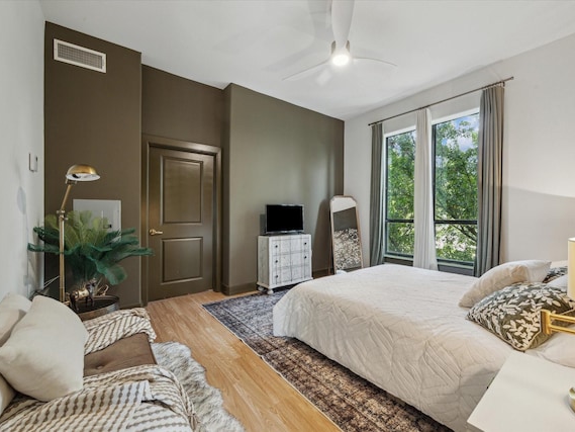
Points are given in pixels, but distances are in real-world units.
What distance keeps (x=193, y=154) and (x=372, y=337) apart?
10.8 ft

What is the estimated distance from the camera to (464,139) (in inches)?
137

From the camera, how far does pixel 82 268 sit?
219 cm

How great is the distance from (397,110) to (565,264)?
2.96 m

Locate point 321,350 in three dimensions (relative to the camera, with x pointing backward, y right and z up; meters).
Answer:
(-2.05, 0.28, -1.05)

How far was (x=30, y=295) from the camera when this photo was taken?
84.2 inches

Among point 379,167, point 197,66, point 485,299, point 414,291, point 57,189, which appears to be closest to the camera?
point 485,299

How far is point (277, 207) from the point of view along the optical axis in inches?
162

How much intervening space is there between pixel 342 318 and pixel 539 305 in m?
1.11

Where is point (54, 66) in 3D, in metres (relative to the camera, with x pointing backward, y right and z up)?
(-2.67, -2.24, 1.45)

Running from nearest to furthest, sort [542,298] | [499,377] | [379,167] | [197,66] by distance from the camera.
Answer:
[499,377], [542,298], [197,66], [379,167]

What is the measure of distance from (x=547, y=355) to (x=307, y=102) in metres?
4.23

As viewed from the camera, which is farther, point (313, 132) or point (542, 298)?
point (313, 132)

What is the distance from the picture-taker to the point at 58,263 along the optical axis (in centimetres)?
267

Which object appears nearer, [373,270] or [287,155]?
[373,270]

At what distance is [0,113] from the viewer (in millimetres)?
1448

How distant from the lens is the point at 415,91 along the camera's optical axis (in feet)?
12.5

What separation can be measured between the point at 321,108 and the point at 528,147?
9.82 feet

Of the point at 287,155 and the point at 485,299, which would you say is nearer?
the point at 485,299

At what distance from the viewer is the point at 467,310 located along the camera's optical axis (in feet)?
5.48

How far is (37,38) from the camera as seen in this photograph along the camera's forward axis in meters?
2.39

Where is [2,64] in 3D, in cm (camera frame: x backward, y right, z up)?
(-148, -151, 81)

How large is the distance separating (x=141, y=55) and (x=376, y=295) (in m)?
3.62
